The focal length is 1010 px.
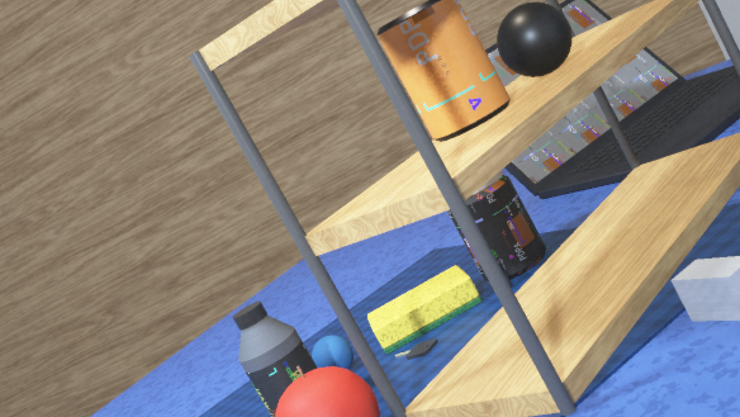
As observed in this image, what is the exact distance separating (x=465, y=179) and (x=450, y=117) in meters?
0.170

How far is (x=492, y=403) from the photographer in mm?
729

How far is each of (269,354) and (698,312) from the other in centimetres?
37.6

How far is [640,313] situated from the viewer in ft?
2.557

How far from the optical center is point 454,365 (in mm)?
833

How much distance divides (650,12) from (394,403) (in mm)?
448

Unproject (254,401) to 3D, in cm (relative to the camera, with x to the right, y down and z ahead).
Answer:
(-12.8, 21.2, 110.7)

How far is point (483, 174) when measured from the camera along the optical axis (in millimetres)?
693

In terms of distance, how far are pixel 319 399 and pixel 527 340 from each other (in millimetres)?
179

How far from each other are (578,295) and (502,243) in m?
0.195

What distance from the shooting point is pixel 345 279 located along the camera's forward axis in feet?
4.814

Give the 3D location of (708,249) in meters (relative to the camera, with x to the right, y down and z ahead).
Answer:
(0.277, 0.033, 0.837)

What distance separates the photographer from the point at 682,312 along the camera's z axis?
752mm

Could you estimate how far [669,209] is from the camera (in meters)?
0.926

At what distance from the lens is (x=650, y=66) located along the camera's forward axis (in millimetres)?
1476

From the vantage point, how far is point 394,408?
78.7cm

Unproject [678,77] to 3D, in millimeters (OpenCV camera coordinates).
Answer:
(445, -189, 1475)
